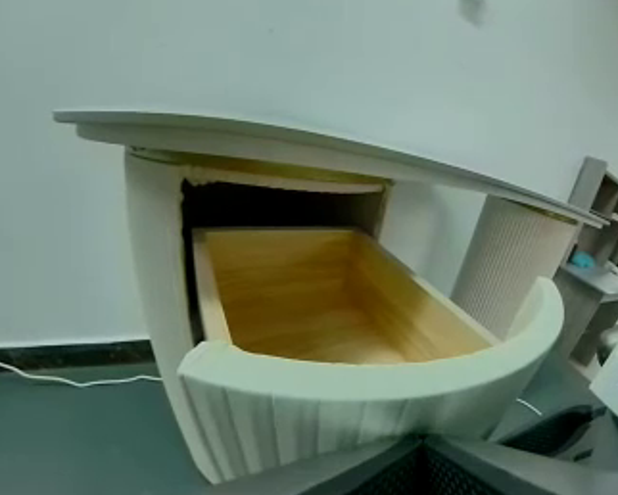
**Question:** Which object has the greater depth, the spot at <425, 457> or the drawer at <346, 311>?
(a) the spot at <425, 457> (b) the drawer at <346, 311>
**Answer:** b

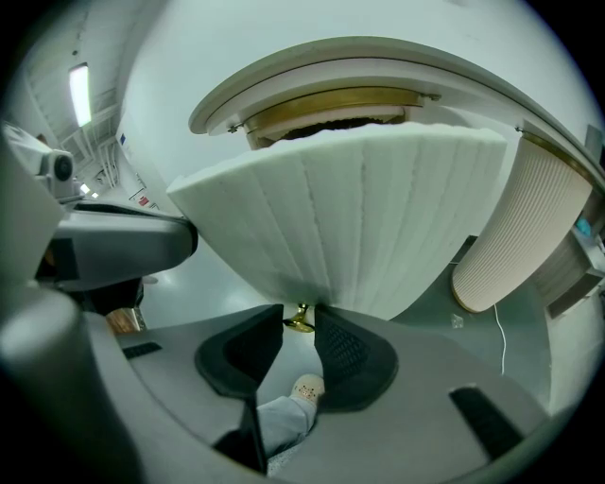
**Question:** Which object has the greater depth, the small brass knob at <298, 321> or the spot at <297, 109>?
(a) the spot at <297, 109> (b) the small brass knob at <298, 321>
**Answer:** a

